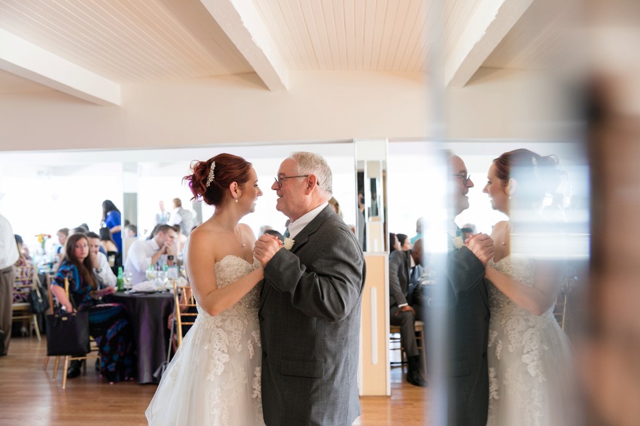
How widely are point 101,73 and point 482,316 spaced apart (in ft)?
17.2

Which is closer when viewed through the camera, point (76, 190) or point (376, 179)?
point (376, 179)

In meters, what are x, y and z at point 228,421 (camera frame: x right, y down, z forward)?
(-0.36, 0.82, 2.05)

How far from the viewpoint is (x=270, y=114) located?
200 inches

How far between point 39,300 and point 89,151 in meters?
3.24

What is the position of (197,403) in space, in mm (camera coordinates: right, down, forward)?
(-492, 767, 2096)

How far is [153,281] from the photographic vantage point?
5602 millimetres

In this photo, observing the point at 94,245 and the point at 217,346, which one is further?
the point at 94,245

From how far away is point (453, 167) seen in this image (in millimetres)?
342

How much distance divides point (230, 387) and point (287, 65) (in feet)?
11.5

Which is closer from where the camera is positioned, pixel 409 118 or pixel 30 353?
pixel 409 118

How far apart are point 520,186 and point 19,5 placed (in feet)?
12.9

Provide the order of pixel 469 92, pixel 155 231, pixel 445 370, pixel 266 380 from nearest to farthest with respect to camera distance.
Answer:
pixel 469 92 → pixel 445 370 → pixel 266 380 → pixel 155 231

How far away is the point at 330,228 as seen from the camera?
193 cm

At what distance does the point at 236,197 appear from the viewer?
2.32 metres

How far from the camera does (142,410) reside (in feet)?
14.1

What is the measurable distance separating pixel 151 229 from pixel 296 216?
7.10m

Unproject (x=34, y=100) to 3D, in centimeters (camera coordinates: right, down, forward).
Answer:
(-295, -116, 538)

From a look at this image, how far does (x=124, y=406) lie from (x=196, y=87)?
302 cm

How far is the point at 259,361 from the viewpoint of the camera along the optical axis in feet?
7.04

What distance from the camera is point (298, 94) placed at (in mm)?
5066

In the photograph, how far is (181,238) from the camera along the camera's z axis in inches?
293

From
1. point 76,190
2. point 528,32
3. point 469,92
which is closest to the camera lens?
point 528,32
